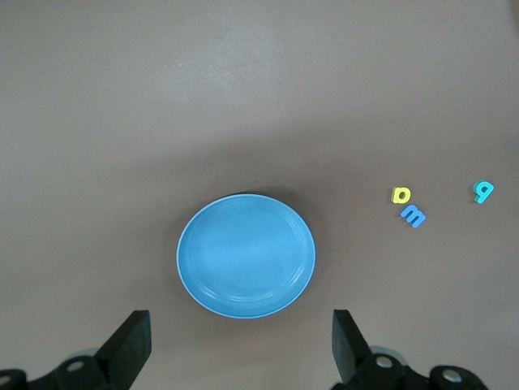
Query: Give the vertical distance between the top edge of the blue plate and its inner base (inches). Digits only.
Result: 0.7
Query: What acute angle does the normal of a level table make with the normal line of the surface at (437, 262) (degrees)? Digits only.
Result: 0
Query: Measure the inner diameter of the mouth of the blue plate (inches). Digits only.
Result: 7.3
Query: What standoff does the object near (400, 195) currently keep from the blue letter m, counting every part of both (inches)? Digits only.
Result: 0.3
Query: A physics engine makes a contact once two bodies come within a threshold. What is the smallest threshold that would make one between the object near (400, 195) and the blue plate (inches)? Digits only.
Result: 5.1
